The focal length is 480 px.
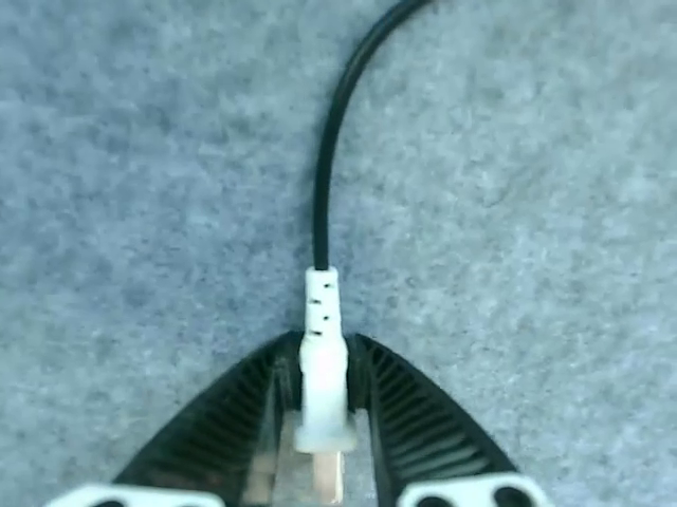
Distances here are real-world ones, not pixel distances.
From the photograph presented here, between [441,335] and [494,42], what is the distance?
0.079 meters

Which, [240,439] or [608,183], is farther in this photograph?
[608,183]

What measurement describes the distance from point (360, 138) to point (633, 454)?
0.466 feet

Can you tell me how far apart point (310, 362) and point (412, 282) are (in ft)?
0.122

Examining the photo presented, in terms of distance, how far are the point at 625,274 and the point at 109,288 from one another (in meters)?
0.144

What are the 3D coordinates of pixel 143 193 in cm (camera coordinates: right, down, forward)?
(-5.1, -1.5, 11.7)

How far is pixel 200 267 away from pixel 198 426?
0.150 feet

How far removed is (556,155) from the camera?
128mm

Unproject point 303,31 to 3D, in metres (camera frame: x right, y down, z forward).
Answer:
(-0.012, -0.052, 0.111)

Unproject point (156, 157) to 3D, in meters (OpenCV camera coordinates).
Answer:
(-0.047, -0.023, 0.115)

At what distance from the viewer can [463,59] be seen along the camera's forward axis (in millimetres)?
118

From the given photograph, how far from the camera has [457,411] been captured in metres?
0.095

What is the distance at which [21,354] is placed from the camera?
12.4 centimetres

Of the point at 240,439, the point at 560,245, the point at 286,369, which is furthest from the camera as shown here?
the point at 560,245

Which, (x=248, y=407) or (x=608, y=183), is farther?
(x=608, y=183)

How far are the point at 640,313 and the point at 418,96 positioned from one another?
96mm

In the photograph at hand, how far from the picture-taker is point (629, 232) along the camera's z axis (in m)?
0.138

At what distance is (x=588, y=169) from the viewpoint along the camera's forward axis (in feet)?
0.428

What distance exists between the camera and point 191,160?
0.382 ft

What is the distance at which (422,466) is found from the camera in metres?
0.082

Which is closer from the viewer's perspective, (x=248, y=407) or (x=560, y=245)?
(x=248, y=407)

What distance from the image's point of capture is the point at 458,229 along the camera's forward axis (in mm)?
131

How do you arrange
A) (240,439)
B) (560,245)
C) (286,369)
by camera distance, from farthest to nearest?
(560,245) > (286,369) > (240,439)
